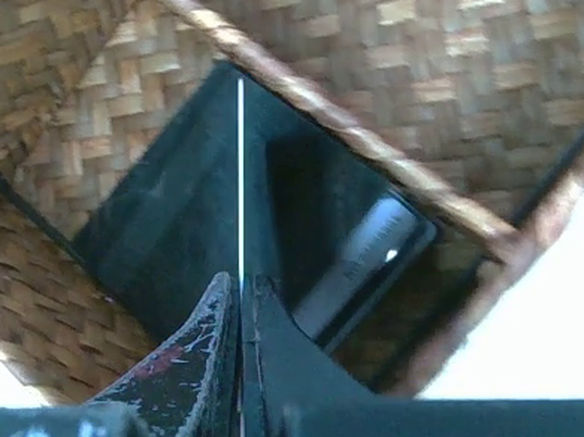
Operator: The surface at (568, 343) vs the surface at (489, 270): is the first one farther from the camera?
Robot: Yep.
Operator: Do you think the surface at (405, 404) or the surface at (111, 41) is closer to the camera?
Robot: The surface at (405, 404) is the nearer one.
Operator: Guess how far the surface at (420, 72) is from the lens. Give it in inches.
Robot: That's 8.2 inches.
